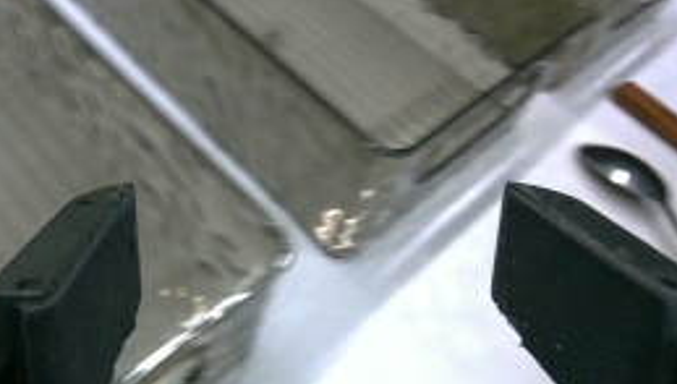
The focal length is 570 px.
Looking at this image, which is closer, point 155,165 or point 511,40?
point 155,165

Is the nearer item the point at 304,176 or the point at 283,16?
the point at 304,176

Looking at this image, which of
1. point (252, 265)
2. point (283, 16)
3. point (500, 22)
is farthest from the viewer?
point (283, 16)

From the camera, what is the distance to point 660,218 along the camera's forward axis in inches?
12.28

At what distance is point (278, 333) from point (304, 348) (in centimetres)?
1.2

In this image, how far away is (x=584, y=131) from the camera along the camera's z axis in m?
0.339

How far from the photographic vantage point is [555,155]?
32.2 centimetres

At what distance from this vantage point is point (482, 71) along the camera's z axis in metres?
0.331

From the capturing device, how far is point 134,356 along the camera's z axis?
20.5cm

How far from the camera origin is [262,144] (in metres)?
0.242

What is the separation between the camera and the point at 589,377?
0.271 feet

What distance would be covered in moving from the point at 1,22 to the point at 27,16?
4.1 centimetres

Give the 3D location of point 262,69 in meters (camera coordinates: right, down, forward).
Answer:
(-0.029, -0.047, 0.213)

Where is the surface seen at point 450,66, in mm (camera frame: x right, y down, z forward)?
(65, -75, 344)

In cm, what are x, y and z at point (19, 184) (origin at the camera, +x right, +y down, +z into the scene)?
(-14.0, -0.3, 23.4)

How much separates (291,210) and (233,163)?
39 mm

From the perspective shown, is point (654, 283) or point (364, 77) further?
point (364, 77)

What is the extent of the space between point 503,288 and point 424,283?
156 mm

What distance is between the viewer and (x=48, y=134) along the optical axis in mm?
252

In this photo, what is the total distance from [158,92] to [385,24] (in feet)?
0.492

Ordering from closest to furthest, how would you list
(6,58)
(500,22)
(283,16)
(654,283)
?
(654,283), (6,58), (500,22), (283,16)

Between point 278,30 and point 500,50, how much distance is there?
0.125m

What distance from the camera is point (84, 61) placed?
20.2cm
